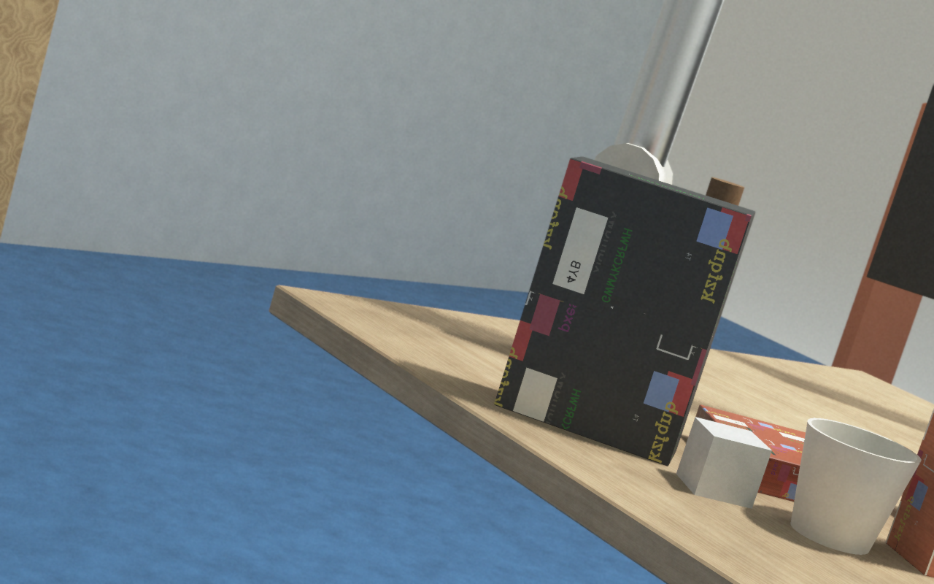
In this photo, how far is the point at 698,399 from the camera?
160.8 cm

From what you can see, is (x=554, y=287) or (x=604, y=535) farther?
(x=554, y=287)

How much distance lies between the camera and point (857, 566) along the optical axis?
1174mm

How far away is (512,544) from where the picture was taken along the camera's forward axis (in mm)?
3270

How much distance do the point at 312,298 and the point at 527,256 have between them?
4817 mm

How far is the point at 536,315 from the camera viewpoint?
4.308ft

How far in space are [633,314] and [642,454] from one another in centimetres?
11.7

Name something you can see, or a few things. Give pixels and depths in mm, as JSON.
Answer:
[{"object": "box", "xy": [623, 308], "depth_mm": 1295}]

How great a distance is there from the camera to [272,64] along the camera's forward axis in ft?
16.564

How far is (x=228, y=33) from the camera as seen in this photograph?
4.881 metres

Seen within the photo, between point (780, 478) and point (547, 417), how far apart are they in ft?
0.651

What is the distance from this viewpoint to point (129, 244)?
191.98 inches

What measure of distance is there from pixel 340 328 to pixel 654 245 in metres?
0.326

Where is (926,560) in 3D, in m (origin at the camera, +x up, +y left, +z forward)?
(-0.205, -0.352, 1.207)

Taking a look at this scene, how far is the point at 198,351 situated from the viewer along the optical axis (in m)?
4.019

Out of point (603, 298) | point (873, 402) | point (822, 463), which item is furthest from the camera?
point (873, 402)

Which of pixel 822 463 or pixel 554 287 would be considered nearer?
pixel 822 463

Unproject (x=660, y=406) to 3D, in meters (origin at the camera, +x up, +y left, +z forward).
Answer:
(-0.094, -0.159, 1.297)
